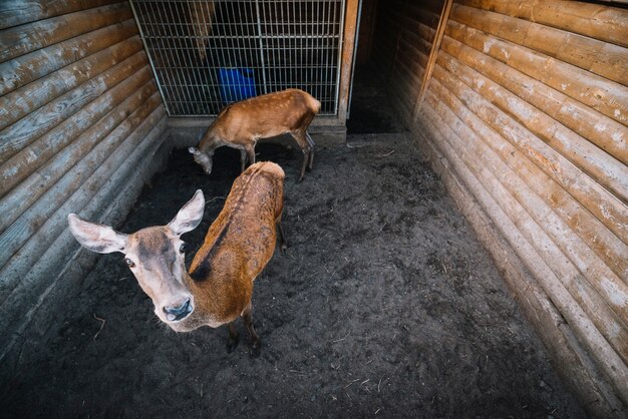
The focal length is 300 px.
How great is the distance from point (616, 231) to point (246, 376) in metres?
3.12

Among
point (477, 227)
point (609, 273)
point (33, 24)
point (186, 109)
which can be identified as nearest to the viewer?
point (609, 273)

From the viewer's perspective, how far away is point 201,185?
14.8 ft

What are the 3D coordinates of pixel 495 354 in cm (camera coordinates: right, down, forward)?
(166, 133, 271)

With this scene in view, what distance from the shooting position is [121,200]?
3781mm

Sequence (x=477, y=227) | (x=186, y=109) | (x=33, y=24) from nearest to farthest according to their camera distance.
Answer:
(x=33, y=24) → (x=477, y=227) → (x=186, y=109)

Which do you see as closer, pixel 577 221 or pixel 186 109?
pixel 577 221

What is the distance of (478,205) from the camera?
3760mm

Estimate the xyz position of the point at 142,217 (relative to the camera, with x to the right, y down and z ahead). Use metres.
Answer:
(-2.28, 0.10, 3.95)

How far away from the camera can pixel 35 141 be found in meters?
2.66

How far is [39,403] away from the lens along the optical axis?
7.82 feet

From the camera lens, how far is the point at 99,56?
137 inches

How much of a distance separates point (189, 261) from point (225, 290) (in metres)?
1.38

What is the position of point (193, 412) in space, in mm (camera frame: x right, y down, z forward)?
(-979, 1645, 2396)

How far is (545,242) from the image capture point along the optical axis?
279 cm

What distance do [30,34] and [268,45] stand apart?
2.83 m

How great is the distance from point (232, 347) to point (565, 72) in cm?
383

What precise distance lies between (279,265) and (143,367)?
1.57m

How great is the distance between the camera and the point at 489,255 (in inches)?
139

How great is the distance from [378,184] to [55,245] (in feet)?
13.1

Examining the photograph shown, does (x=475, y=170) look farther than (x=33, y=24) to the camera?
Yes

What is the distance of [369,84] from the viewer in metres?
7.75

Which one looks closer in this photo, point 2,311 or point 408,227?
point 2,311
